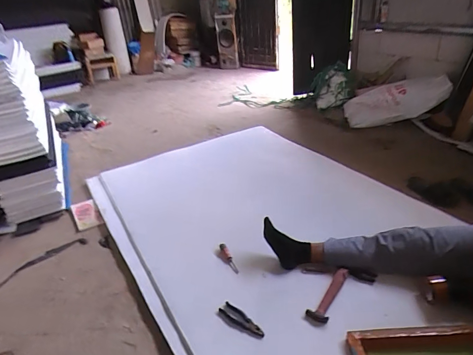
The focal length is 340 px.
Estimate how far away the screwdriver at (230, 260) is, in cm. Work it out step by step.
Edge pixels: (221, 243), (237, 273)
Real size across the view ≈ 14.9 cm
Size in pixels = √((237 − 221)² + (273 − 243)²) = 34 px
Distance from the camera = focal length × real size ÷ size in pixels = 340 × 14.9 ÷ 34 = 149.0 cm
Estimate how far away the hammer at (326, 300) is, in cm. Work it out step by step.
Edge pixels: (340, 268), (317, 322)
Real size across the view ≈ 22.1 cm
Size in pixels = √((340 − 317)² + (322 − 268)²) = 59 px
Distance from the camera = focal length × real size ÷ size in pixels = 340 × 22.1 ÷ 59 = 127.4 cm
